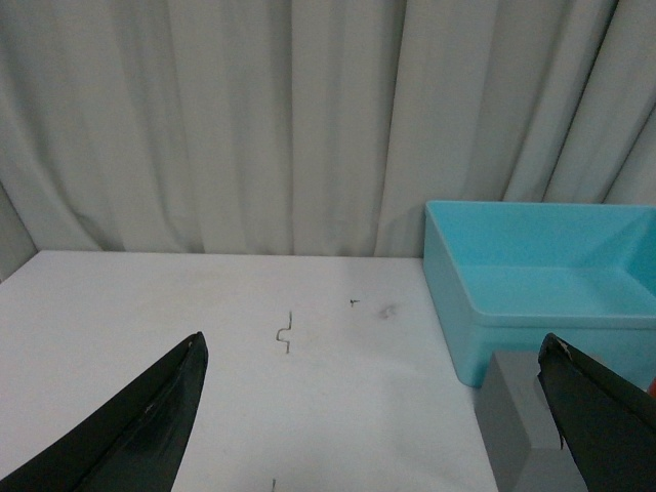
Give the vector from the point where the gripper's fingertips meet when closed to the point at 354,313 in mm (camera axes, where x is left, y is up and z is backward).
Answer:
(-23, -54, -404)

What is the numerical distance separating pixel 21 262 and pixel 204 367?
0.639 m

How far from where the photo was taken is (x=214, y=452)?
34.7cm

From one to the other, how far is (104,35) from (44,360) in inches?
13.88

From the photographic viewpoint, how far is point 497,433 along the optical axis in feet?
1.078

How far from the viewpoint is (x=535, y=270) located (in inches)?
23.23

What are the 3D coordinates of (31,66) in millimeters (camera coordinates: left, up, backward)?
(341, 213, -466)

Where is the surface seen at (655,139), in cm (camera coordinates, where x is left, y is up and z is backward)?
(-40.5, 13.8, -50.1)

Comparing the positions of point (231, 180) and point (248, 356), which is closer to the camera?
point (248, 356)

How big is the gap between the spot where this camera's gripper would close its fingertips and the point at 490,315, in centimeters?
28.1

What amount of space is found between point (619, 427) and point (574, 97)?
515 millimetres

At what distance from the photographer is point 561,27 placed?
43.4 centimetres

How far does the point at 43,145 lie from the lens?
0.519 metres

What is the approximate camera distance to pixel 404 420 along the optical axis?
1.234 ft

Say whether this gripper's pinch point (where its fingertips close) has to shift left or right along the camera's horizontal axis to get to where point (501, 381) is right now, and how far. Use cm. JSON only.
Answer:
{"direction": "right", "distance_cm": 12.9}

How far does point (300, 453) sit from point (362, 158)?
1.127 feet

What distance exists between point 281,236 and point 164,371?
51.6cm

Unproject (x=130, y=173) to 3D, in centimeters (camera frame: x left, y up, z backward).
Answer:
(25.6, 10.1, -52.8)

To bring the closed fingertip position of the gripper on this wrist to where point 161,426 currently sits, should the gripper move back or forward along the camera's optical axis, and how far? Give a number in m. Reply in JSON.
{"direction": "back", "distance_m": 0.024}

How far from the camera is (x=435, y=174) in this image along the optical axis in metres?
0.525

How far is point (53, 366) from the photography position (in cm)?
42.8

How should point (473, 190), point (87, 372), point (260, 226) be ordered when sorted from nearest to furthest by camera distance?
point (87, 372) → point (473, 190) → point (260, 226)

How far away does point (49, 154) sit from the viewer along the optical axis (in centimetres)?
52.8

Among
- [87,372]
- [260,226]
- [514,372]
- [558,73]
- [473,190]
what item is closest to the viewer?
[514,372]

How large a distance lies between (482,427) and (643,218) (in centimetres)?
40.3

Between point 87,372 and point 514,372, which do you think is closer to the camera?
point 514,372
